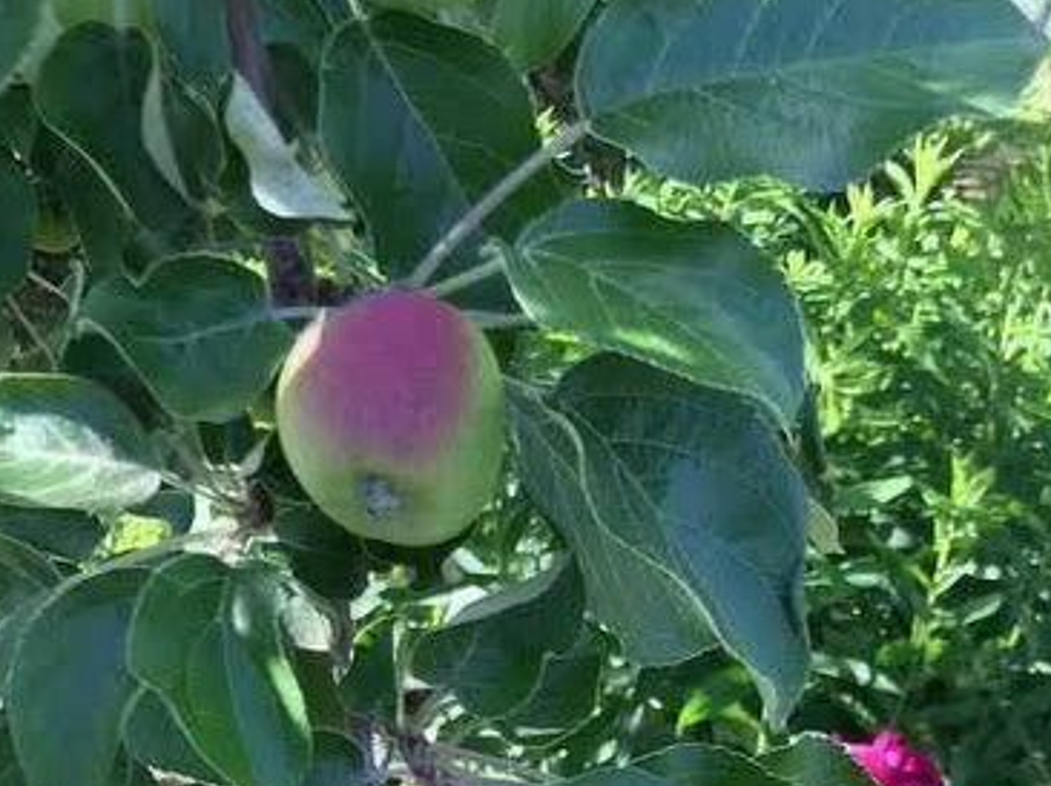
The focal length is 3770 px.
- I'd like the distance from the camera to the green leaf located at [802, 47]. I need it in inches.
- 29.4 inches
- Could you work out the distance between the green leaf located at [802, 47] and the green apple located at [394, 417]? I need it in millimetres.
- 111 millimetres
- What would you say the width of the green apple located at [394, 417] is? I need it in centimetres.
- 4.5 centimetres
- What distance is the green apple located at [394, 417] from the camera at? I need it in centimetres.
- 72.9 centimetres
